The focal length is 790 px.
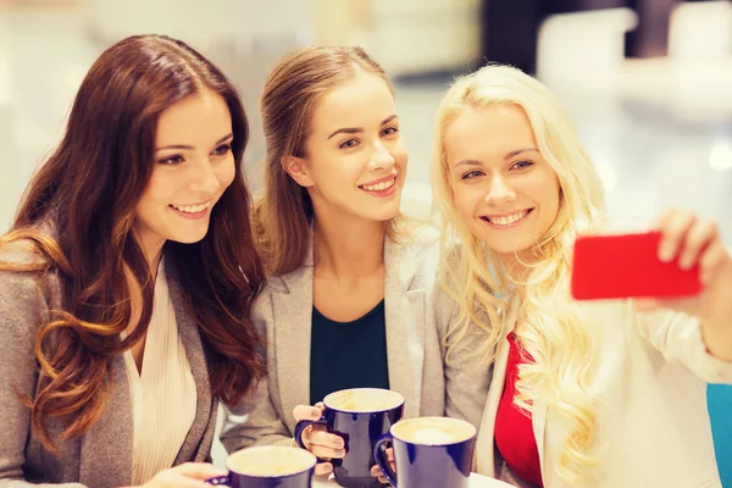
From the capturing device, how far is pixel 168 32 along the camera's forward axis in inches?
123

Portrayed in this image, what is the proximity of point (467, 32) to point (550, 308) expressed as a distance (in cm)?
252

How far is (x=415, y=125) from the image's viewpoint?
12.1 ft

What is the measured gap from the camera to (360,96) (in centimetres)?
167

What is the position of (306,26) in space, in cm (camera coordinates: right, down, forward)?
(-24, -90, 328)

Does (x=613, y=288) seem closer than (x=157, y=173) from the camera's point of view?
Yes

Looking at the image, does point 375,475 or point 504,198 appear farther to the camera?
point 504,198

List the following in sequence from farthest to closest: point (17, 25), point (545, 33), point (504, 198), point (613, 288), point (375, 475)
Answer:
1. point (545, 33)
2. point (17, 25)
3. point (504, 198)
4. point (375, 475)
5. point (613, 288)

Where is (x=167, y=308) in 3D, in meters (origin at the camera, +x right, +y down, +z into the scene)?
(-0.39, 0.13, 1.56)

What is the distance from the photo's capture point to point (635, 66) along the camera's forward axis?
3713 mm

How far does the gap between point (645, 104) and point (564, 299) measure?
9.00 feet

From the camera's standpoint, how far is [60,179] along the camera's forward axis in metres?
1.40

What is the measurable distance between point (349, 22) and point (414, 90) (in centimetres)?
45

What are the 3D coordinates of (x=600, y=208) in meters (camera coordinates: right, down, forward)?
(0.46, -0.07, 1.56)

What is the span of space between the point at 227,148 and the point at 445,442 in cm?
72

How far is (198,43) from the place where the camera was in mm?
3088

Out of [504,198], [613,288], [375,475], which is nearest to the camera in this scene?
[613,288]

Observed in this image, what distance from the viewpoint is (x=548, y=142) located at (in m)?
1.49

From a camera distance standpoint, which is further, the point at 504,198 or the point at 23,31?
the point at 23,31

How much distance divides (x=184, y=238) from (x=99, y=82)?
303 mm

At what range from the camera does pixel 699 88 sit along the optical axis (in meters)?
3.82

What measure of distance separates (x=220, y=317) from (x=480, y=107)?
65cm

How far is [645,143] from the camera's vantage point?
155 inches
